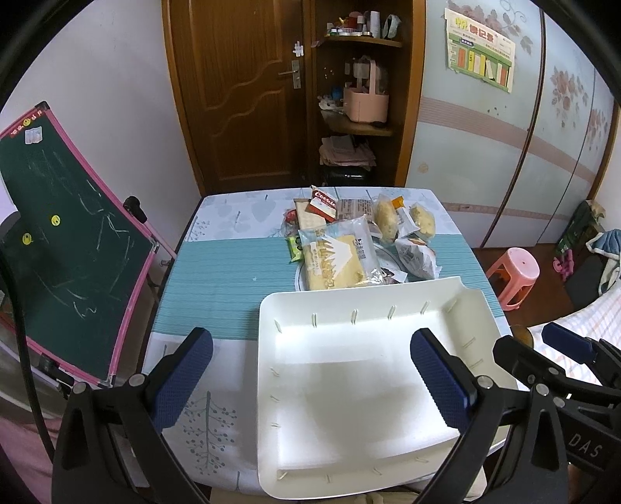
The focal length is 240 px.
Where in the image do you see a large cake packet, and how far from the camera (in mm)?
[336,260], 393 mm

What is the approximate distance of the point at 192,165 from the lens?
148.7cm

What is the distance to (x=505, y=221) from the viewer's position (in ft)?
3.821

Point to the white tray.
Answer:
(349, 477)

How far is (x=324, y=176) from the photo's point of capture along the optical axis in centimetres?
134.2

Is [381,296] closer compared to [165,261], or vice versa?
[381,296]

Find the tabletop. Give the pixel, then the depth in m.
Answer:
(225, 268), 0.441 m

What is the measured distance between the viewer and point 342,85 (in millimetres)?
1129

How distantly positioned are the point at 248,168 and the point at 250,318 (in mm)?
1471

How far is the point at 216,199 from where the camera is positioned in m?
0.602

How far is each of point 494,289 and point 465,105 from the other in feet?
3.319

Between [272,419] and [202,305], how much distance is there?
0.233 metres

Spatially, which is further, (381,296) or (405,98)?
(405,98)

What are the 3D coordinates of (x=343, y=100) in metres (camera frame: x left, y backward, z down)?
(-0.185, -1.047, -0.861)

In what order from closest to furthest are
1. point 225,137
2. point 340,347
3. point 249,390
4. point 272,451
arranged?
1. point 272,451
2. point 249,390
3. point 340,347
4. point 225,137

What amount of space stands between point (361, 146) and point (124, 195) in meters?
1.290

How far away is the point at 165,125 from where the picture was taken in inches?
42.00

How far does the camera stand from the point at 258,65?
1.028m

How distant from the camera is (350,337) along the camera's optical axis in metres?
0.340

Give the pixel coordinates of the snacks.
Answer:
[349, 237]

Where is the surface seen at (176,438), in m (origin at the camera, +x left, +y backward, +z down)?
(0.188, -0.230, 0.250)
